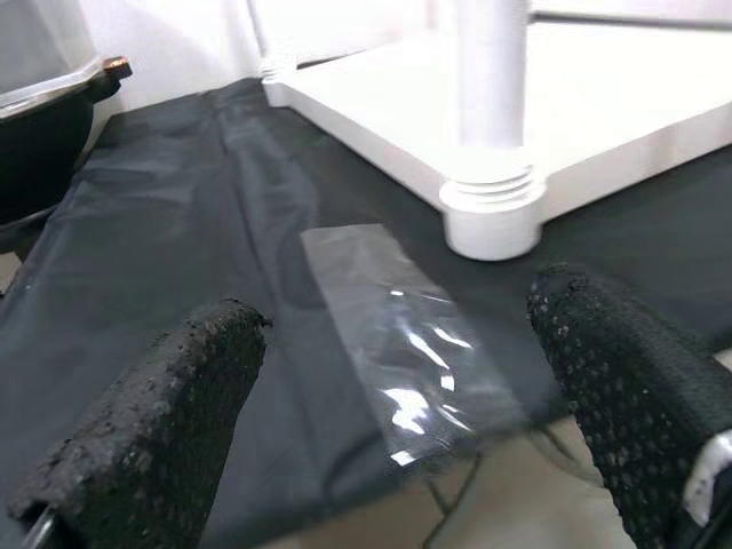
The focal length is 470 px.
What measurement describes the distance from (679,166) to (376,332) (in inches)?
9.92

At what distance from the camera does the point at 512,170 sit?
0.24m

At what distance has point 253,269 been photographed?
0.28 meters

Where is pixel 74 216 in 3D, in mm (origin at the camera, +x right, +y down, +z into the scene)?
(-252, -46, 392)

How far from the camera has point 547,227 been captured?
0.27 meters

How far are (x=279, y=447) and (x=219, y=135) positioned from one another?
0.43 m

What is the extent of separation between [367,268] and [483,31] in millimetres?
132

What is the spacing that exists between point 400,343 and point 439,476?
6.6 centimetres

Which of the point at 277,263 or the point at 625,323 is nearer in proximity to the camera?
the point at 625,323

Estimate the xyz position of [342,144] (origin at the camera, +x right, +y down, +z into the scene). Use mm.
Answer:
(-28, -119, 436)

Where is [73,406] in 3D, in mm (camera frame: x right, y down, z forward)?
(-134, 61, 208)

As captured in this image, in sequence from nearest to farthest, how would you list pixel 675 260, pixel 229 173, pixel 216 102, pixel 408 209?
1. pixel 675 260
2. pixel 408 209
3. pixel 229 173
4. pixel 216 102

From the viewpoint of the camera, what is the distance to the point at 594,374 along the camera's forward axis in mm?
76

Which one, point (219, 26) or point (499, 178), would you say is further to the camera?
point (219, 26)

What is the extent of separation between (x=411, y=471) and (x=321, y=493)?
0.03m

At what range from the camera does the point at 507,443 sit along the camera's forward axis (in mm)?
166

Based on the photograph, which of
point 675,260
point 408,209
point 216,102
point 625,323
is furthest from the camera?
point 216,102

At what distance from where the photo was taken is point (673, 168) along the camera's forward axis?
0.32m

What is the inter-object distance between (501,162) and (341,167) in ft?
0.58

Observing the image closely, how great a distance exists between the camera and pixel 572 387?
0.08m

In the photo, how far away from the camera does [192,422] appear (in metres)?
0.07

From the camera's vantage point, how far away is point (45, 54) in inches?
17.76
